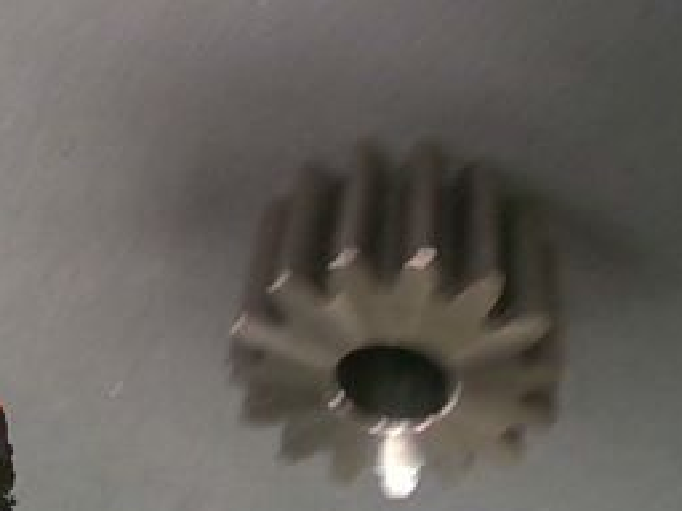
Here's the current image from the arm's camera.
How far into the scene is pixel <430, 33>, counting from the camera in cm? No need to be exact.
12

The smaller gear seen at <395, 331> closer than pixel <105, 222>? (yes/no)
Yes.

Depth estimate for pixel <675, 38>, please. Report lengths in cm. No need to be exact.
12

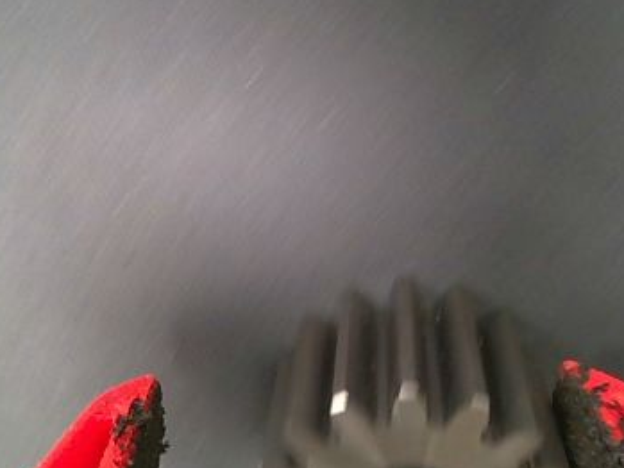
How far into the scene is pixel <505, 208>, counting from the camera in cm? No need to be exact.
9

Depth estimate for pixel <526, 236>, please. Report lengths in cm. No need to be exact.
9

